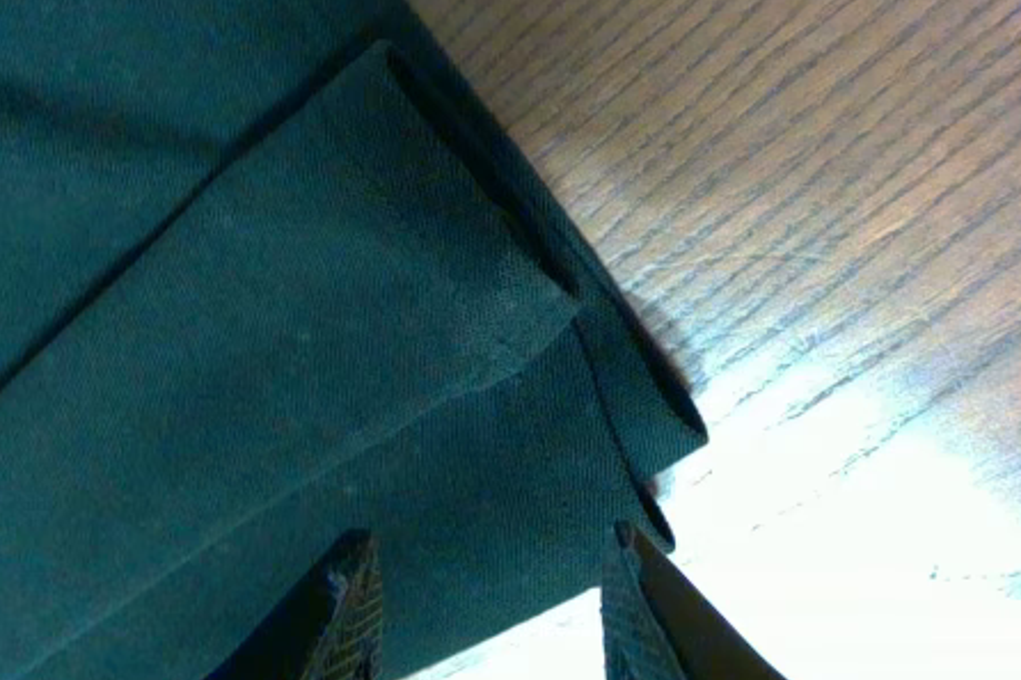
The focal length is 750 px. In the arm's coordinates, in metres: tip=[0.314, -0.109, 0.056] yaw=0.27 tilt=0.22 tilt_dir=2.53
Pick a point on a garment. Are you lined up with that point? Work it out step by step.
Garment: pixel (195, 314)
Spot straight below the gripper: (532, 393)
Offset right in the picture ≈ -0.076 m
Offset up in the picture ≈ 0.015 m
Picture right, in the arm's axes = (cos(yaw), sin(yaw)) = (cos(0.27), sin(0.27)) = (0.964, 0.267)
Picture up, in the arm's axes = (-sin(yaw), cos(yaw)) = (-0.267, 0.964)
Move = offset right × picture right + offset up × picture up = -0.076 × (0.964, 0.267) + 0.015 × (-0.267, 0.964) = (-0.077, -0.006) m
Goal = tip + move = (0.314, -0.109) + (-0.077, -0.006) = (0.237, -0.115) m
Distance to move = √((-0.077)² + (-0.006)²) = 0.077 m
Lined up (within 0.02 m)? 0.077 ≥ 0.02, so no
